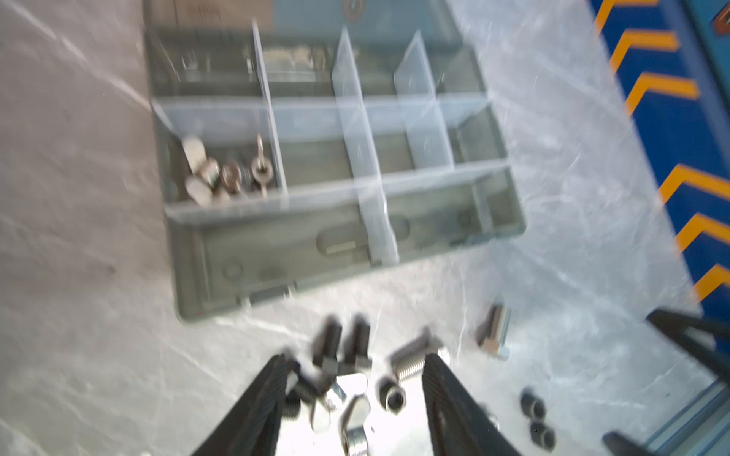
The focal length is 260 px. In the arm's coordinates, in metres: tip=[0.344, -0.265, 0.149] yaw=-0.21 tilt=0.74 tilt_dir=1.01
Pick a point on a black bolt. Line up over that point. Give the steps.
Black bolt: at (292, 402)
Where the gripper would land: (305, 321)
Offset right in the picture: about -0.009 m
Offset up in the picture: about -0.055 m
Picture right, in the arm's axes = (cos(yaw), sin(yaw)) = (cos(-0.21), sin(-0.21)) = (0.978, -0.208)
Picture up, in the arm's axes = (-sin(yaw), cos(yaw)) = (0.208, 0.978)
Move = offset right * picture right + offset up * picture up = -0.009 * (0.978, -0.208) + (-0.055) * (0.208, 0.978) = (-0.020, -0.052) m
Goal = tip + move = (0.344, -0.265) + (-0.020, -0.052) = (0.324, -0.317) m
Length of the move = sqrt((-0.020)^2 + (-0.052)^2) = 0.056 m
Already lined up (within 0.02 m)? 0.056 >= 0.02, so no
